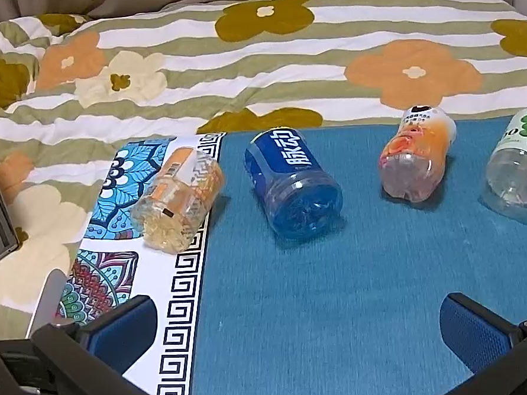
Imagine showing someone this image flipped left-to-right; which object would they see farther right, the yellow-orange cup seen at x=180, y=191 or the orange cup seen at x=416, y=159?
Options: the yellow-orange cup | the orange cup

the yellow-orange cup

Compared with panning right, does panning the camera left carry more or less chance of the yellow-orange cup seen at x=180, y=191 blocking the middle of the view?
Options: less | more

more

If the orange cup seen at x=416, y=159 slid sideways at a constant speed, which way, left or right, would get it out of the photo later?
Options: left | right

left

